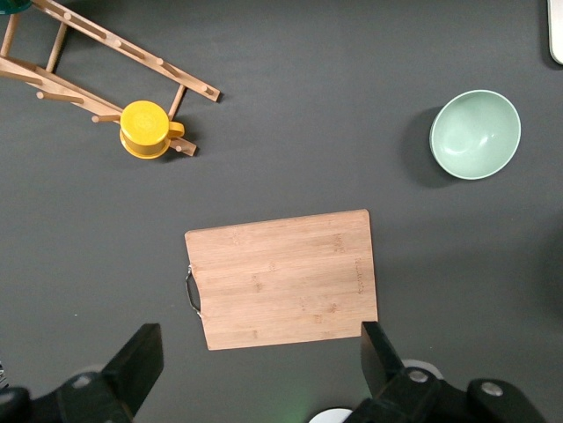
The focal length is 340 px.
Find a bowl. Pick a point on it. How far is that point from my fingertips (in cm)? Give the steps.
Where the fingertips would meet: at (262, 344), depth ≈ 16.4 cm
Bowl: at (476, 129), depth ≈ 56.2 cm
Ahead = object depth - fingertip depth = 56.2 - 16.4 = 39.8 cm
Right of the fingertips ≈ 33.0 cm
Down from the fingertips ≈ -20.4 cm
Distance = √(ahead² + right² + down²) = √(39.8² + 33.0² + (-20.4)²) = 55.6 cm
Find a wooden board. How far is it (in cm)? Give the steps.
Position in the image: (286, 281)
Opposite edges: (198, 291), (374, 271)
Apparent size = √((374 - 198)² + (291 - 271)²) = 177 px
True size ≈ 32.8 cm
Depth = focal length · true size / apparent size = 340 · 32.8 / 177 = 63.0 cm
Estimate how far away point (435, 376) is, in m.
0.11
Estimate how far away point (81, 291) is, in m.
0.66
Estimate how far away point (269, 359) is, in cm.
67.4
